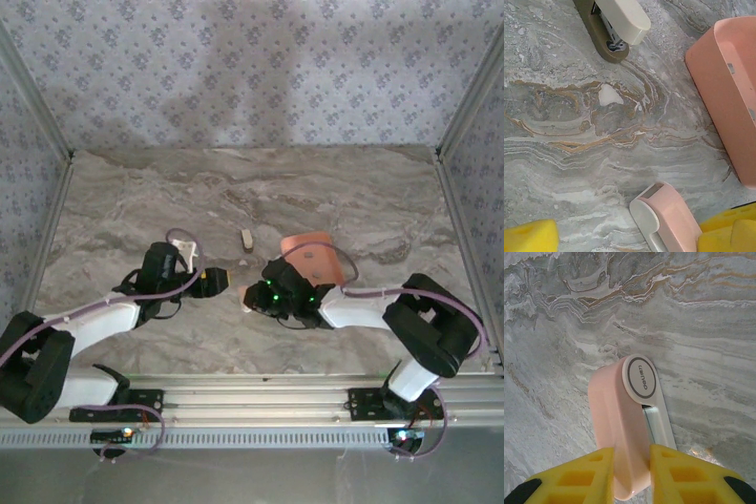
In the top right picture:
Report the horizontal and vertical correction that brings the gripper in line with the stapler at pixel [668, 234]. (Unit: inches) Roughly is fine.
right 1, down 2
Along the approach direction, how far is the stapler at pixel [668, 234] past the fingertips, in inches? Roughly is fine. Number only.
2
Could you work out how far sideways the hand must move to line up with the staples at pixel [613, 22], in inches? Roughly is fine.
left 1
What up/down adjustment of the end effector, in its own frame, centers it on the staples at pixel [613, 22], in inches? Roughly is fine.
up 3
